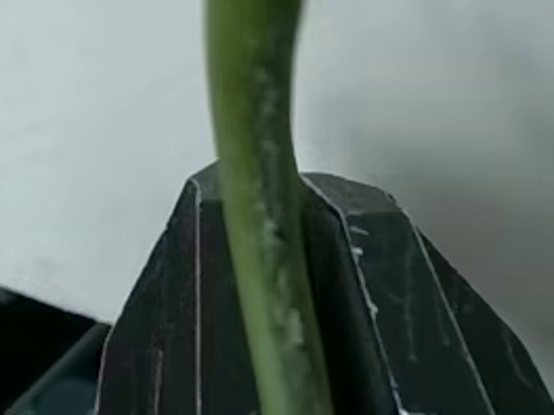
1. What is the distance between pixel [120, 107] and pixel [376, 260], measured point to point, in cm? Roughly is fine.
Roughly 9 cm.
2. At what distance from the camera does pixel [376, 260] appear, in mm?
Roughly 70 mm.
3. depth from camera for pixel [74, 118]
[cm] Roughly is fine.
Roughly 16 cm.
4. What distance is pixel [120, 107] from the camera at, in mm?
Roughly 151 mm.
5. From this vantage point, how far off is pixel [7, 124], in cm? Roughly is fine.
Roughly 17 cm.
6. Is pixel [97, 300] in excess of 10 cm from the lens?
Yes.
